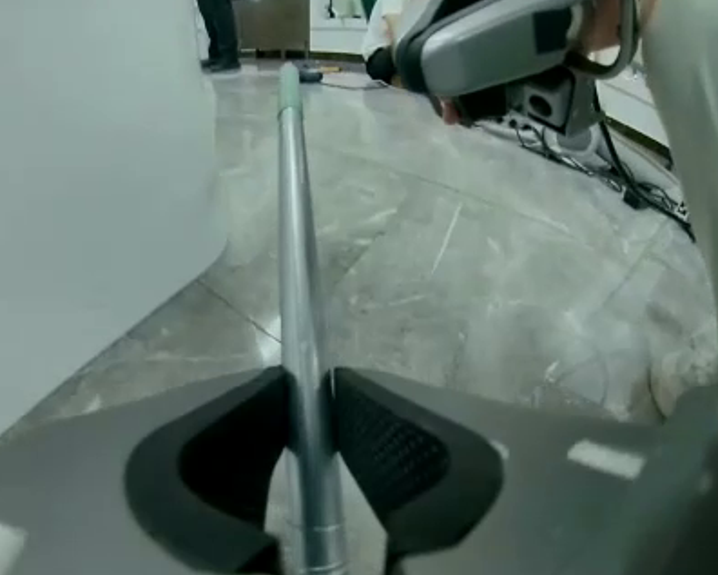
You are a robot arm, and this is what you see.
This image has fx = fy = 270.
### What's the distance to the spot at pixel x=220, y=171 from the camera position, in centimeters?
about 46.7 centimeters

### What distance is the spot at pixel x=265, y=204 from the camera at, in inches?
about 16.2 inches

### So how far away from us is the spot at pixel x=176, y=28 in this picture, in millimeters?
about 142 millimeters

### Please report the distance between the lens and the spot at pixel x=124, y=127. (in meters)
about 0.151 meters

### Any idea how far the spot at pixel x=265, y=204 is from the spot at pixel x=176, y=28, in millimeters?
about 286 millimeters

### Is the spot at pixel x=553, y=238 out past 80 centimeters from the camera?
no

